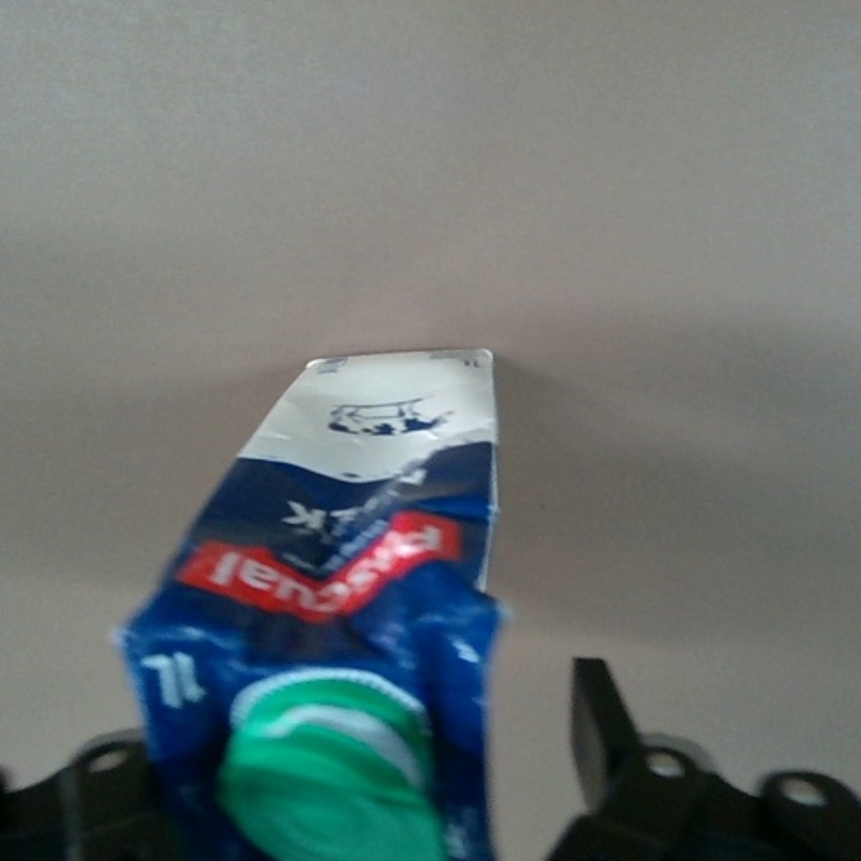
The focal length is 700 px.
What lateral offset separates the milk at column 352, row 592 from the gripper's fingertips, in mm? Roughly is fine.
8 millimetres to the left.
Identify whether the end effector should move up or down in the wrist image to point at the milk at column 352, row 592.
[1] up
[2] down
1
